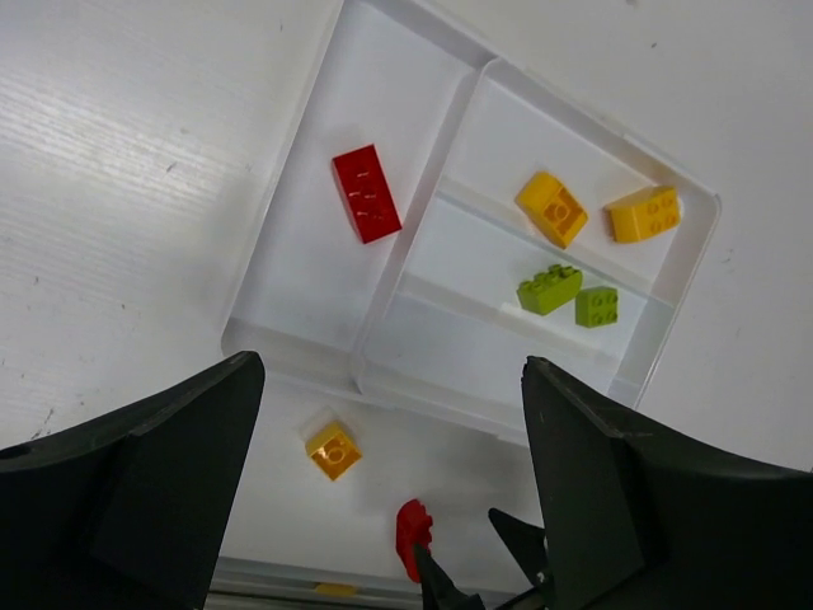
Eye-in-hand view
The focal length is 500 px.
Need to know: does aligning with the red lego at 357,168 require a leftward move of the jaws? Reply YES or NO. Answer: YES
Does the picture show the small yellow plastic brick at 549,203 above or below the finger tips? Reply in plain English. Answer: The small yellow plastic brick at 549,203 appears above the finger tips in the picture.
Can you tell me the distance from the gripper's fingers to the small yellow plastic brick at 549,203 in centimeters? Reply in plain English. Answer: Distance is 29.9 cm.
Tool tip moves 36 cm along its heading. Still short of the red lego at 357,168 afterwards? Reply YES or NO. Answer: NO
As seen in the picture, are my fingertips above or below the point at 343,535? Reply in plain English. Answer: The fingertips appear above the point at 343,535 in the picture.
